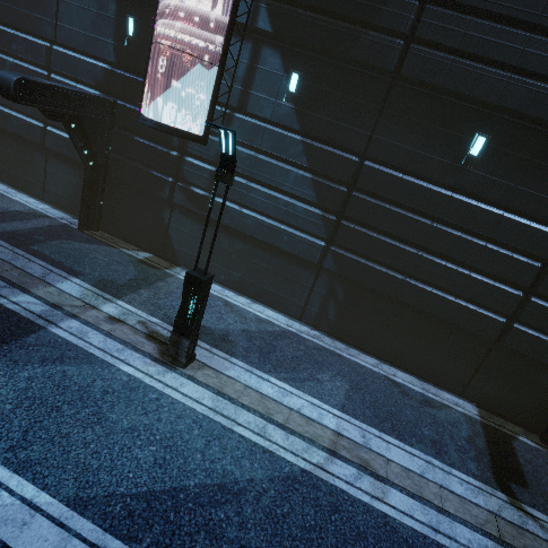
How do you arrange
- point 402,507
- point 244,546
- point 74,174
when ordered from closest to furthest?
1. point 244,546
2. point 402,507
3. point 74,174

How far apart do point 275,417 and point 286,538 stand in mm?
2658

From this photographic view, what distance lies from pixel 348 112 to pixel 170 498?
1058cm

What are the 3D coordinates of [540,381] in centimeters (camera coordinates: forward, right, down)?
(1065, 832, 335)

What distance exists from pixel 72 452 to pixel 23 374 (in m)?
2.24

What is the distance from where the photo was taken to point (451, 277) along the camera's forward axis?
10669 millimetres

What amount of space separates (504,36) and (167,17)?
10.0 metres

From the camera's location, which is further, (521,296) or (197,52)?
(197,52)

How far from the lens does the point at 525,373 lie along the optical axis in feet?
35.2

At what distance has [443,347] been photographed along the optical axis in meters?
11.5

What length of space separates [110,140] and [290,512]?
13.2 m

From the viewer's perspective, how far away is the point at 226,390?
28.6ft

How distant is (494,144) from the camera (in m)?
9.65

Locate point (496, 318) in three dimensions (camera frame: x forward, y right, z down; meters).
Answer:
(10.49, 6.76, 1.34)

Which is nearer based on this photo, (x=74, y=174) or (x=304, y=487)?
(x=304, y=487)

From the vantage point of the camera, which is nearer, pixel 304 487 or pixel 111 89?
pixel 304 487

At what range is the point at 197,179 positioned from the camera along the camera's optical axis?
1293cm

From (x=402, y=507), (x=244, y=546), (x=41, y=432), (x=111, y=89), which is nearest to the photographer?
(x=244, y=546)

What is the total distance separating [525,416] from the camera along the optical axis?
36.2 feet

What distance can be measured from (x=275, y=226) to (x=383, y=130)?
177 inches

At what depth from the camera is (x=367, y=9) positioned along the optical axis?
982 cm

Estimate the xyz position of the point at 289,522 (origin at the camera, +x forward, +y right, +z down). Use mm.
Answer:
(6195, 291, 4340)

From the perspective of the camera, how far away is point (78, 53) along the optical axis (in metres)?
13.9
